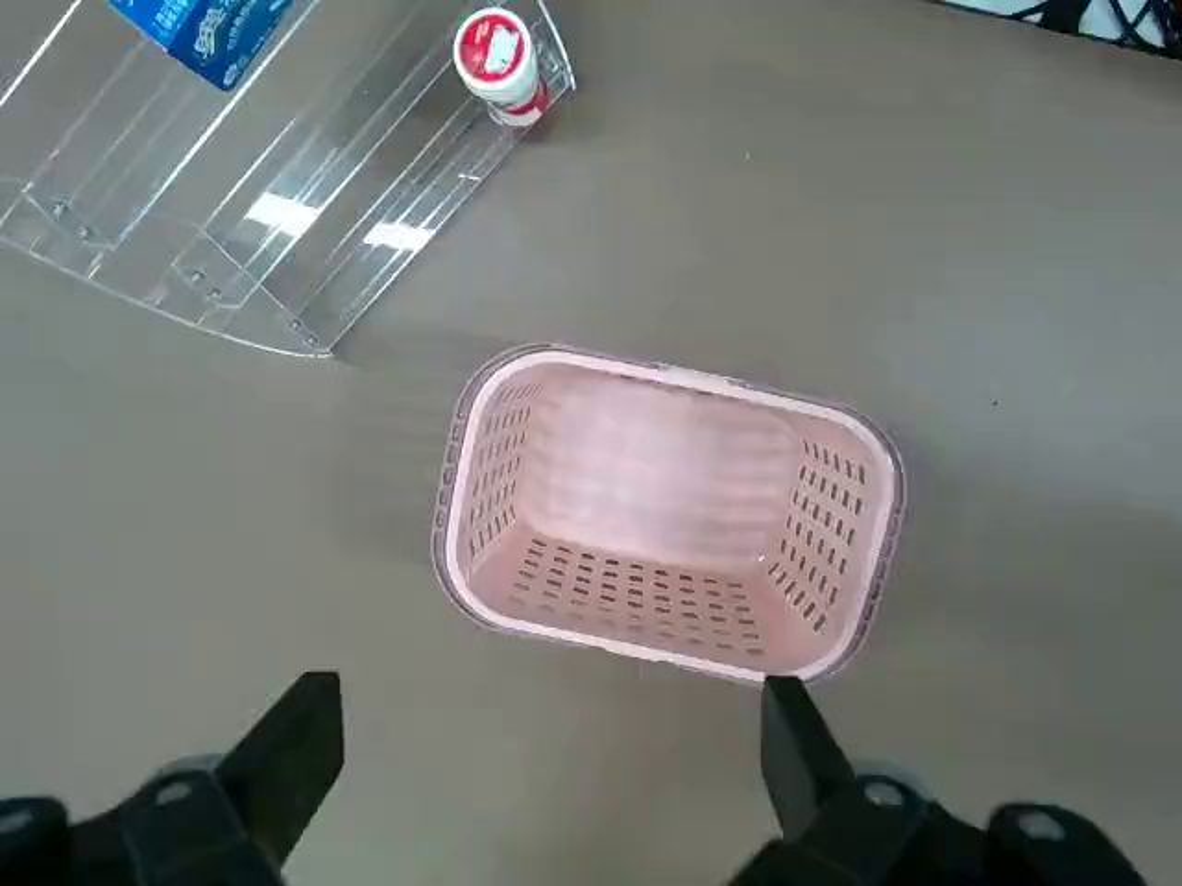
Guess the length of the pink basket. Give it in centimeters.

29.6 cm.

